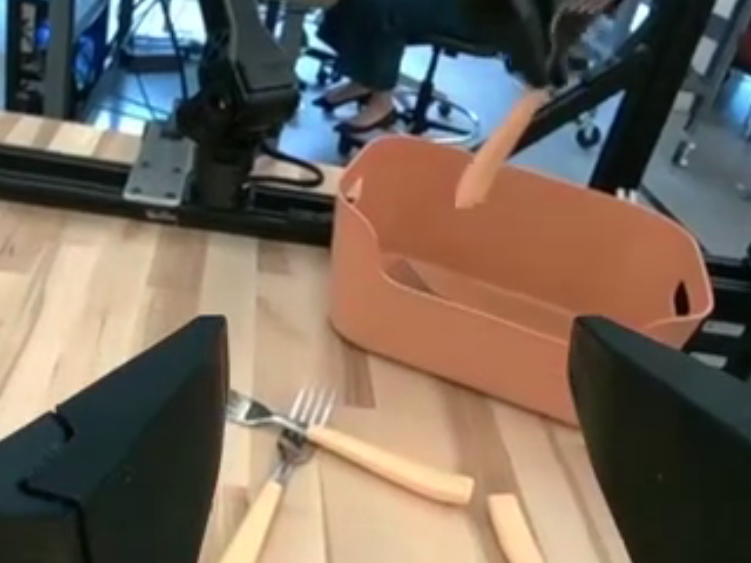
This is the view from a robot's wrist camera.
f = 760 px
1. Estimate how far the silver fork at column 442, row 484 sits to the left or right of the gripper tips. [cm] Digits only. Use signs: + is right.
5.6
2. how far do I still have to push forward to be even with the silver fork at column 442, row 484
[cm] Digits only.
28.4
